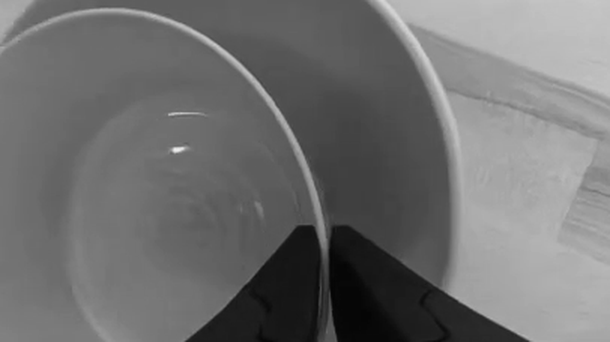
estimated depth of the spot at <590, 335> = 18.2cm
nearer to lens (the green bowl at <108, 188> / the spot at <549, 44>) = The green bowl at <108, 188>
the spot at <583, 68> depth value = 18.5cm
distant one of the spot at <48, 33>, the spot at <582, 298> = The spot at <582, 298>
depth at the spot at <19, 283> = 13.0cm
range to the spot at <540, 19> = 18.8cm
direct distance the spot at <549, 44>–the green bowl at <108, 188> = 16.5cm
